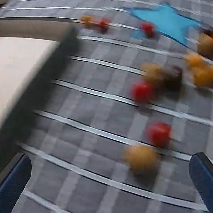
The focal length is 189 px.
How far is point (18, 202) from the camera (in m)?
0.150
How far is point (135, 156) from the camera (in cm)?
14.8
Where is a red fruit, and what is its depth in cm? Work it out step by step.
Location: (159, 133)
Endpoints: (157, 147), (159, 122)
Size in pixels = √((159 − 157)² + (147 − 122)²) = 25 px
Actual size ≈ 2.2 cm
Distance = focal length × actual size ÷ size in pixels = 189 × 2.2 ÷ 25 = 16.6 cm
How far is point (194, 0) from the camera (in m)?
0.304
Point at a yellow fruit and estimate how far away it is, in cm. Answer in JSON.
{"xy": [141, 158], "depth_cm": 14.5}
